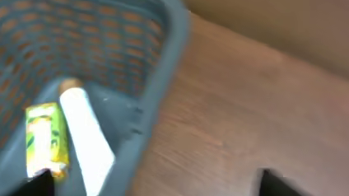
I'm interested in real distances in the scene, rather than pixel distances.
The point at column 16, row 77 and the point at column 58, row 109 sit about 8.6 centimetres from each other.
Given the grey basket near column 160, row 30 and the yellow-green packet near column 45, row 137, the farther one from the lens is the yellow-green packet.
The distance of the yellow-green packet near column 45, row 137 from the grey basket near column 160, row 30 is about 26.6 centimetres.
The picture puts the point at column 276, row 156 at a depth of 50.1 centimetres.
The straight-line distance between the point at column 276, row 156 and the point at column 129, row 96 is 28.9 centimetres.
